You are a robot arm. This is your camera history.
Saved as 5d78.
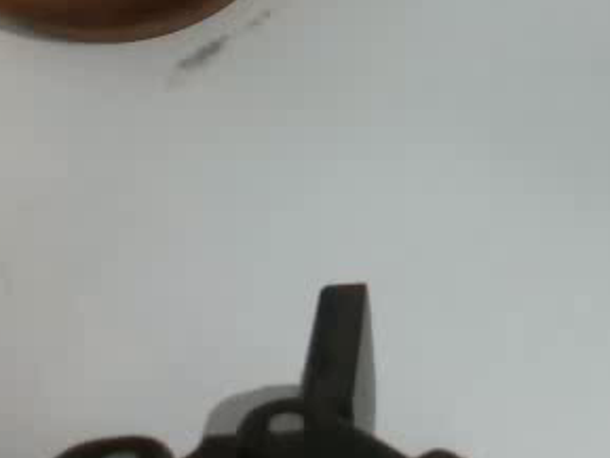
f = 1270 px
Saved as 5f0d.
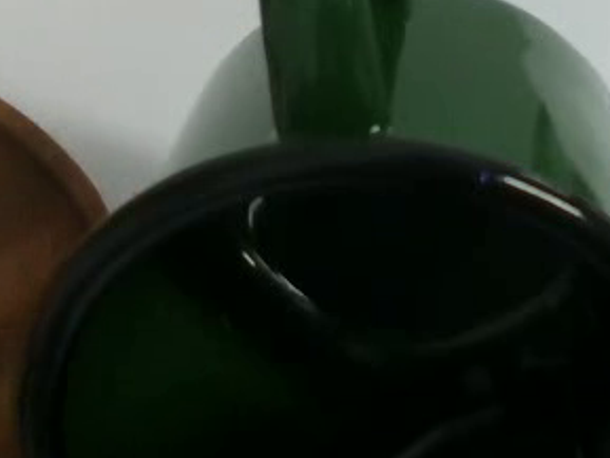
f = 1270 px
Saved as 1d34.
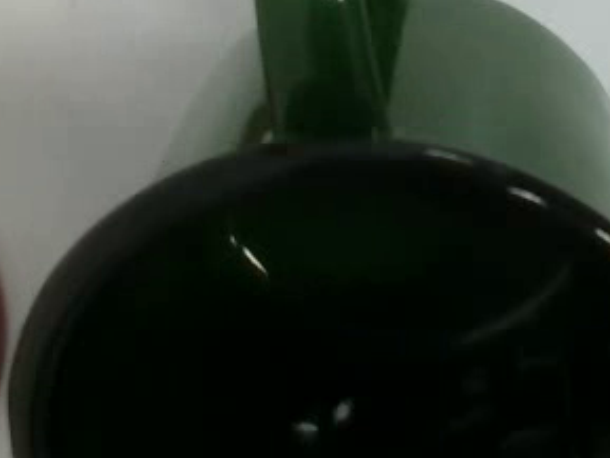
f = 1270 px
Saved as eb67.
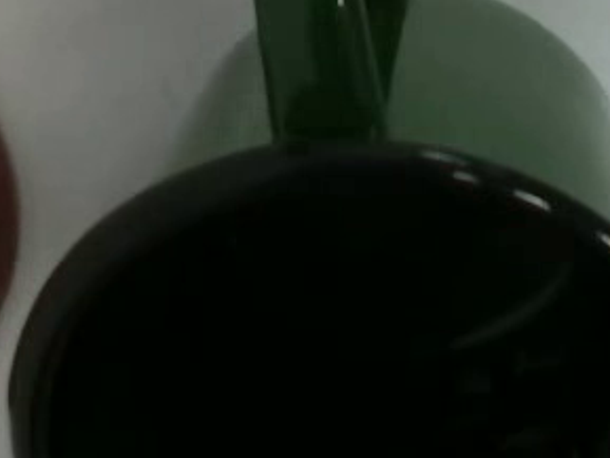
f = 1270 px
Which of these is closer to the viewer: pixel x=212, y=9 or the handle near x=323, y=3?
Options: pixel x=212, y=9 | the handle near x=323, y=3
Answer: the handle near x=323, y=3
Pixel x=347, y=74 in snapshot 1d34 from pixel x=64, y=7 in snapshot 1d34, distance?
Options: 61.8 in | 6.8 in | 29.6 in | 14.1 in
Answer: 6.8 in
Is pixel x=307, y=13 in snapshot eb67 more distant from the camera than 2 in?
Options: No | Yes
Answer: Yes
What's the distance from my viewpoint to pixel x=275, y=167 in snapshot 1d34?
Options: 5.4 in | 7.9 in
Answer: 5.4 in
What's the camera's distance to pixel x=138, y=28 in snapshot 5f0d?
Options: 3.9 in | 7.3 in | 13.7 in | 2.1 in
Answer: 13.7 in
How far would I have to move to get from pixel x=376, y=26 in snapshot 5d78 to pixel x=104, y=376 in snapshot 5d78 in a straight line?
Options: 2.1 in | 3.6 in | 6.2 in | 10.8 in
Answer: 6.2 in
